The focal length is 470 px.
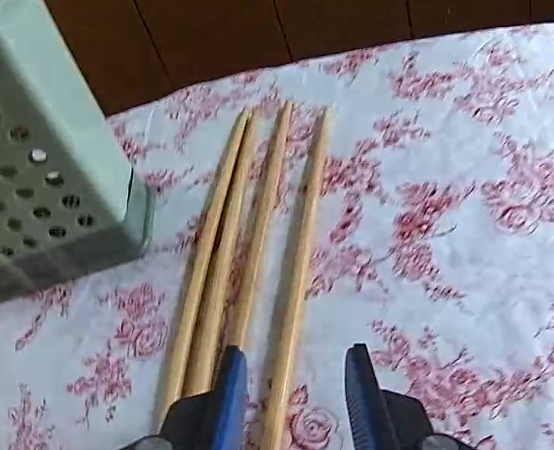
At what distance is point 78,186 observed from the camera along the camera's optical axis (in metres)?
0.196

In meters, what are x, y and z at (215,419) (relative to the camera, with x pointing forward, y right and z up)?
(0.090, -0.013, -0.039)

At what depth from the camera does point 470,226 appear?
0.188 m

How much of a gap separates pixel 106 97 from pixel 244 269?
1.365m

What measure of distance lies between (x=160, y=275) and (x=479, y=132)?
175 millimetres

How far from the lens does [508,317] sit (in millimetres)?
155

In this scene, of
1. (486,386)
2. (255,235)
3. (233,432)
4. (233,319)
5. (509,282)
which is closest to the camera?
(233,432)

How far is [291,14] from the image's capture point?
48.94 inches

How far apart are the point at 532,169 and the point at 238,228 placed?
14.3 cm

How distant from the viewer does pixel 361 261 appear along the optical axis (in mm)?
191

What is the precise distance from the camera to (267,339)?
177 millimetres

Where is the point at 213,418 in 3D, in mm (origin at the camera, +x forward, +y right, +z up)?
(91, -13, -39)

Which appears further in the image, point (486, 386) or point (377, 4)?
point (377, 4)

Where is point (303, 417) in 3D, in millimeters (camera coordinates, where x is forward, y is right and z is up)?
(152, 9, -65)

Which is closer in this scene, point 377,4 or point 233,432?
point 233,432

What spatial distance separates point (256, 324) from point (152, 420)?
56mm

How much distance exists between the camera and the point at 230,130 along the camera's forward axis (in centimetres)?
28.3

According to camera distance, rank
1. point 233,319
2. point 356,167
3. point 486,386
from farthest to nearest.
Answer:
1. point 356,167
2. point 233,319
3. point 486,386

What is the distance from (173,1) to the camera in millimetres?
1191

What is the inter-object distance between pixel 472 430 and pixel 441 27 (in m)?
1.390

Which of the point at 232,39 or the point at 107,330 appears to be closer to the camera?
the point at 107,330

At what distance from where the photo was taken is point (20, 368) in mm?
200

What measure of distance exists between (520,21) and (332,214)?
1.417 metres
